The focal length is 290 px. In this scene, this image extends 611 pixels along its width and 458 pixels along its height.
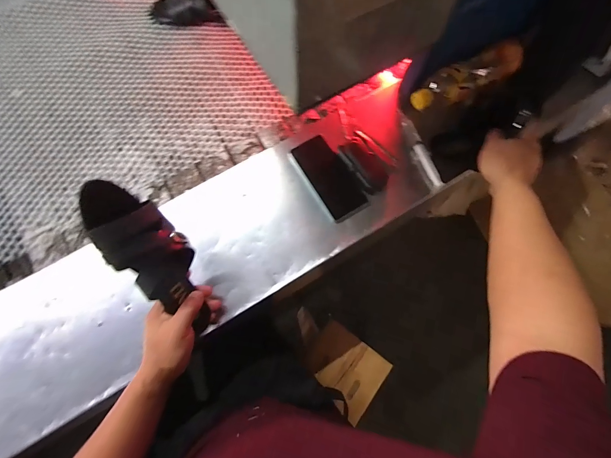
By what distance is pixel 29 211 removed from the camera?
1.741 ft

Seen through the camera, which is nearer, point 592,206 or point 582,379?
point 582,379

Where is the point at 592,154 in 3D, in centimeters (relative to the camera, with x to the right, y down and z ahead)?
(82.2, -21.3, 83.7)

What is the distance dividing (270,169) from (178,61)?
1.130 ft

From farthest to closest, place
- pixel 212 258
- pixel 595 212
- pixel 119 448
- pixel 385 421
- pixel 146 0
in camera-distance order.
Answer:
1. pixel 385 421
2. pixel 595 212
3. pixel 146 0
4. pixel 212 258
5. pixel 119 448

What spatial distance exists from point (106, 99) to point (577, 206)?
1.288 m

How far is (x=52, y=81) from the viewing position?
61.8 centimetres

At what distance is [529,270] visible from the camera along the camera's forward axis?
0.328 m

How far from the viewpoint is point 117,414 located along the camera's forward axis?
353mm

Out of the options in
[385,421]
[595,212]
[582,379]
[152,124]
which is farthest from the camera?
[385,421]

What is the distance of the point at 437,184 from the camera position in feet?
1.725

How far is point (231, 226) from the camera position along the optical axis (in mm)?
517

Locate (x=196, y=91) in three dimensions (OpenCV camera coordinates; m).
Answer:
(-0.229, -0.290, 0.614)

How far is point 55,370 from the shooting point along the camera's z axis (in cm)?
44.1

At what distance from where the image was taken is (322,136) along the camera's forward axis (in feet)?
1.792

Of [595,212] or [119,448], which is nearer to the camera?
[119,448]

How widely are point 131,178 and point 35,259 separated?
0.683ft

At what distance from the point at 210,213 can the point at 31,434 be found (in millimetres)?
399

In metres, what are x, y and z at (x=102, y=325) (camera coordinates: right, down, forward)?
(-0.322, 0.152, 0.461)

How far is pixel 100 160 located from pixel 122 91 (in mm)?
164

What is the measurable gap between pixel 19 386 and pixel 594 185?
136.4 centimetres

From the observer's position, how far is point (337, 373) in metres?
0.671
